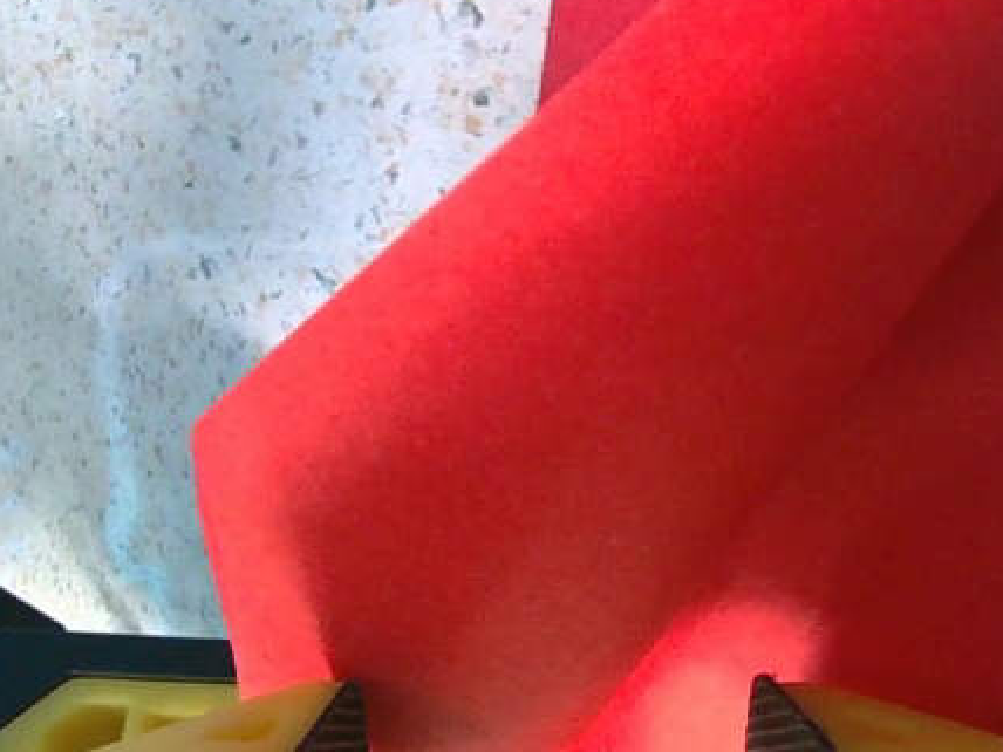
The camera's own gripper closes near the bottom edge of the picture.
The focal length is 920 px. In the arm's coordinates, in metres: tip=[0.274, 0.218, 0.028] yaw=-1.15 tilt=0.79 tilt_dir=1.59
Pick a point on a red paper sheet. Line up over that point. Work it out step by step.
Red paper sheet: pixel (711, 383)
Going straight down, the gripper lands at: (569, 720)
Gap right in the picture ~ 0.018 m
Gap up in the picture ~ 0.037 m
Picture right, in the arm's axes = (cos(yaw), sin(yaw)) = (cos(-1.15), sin(-1.15)) = (0.408, -0.913)
Picture up, in the arm's axes = (-sin(yaw), cos(yaw)) = (0.913, 0.408)
Move = gap right * picture right + gap up * picture up = 0.018 * (0.408, -0.913) + 0.037 * (0.913, 0.408) = (0.041, -0.001) m
Goal = tip + move = (0.274, 0.218) + (0.041, -0.001) = (0.315, 0.217) m
Distance to move = sqrt(0.041**2 + (-0.001)**2) = 0.041 m
Lined up already (within 0.02 m)? 0.041 >= 0.02, so no
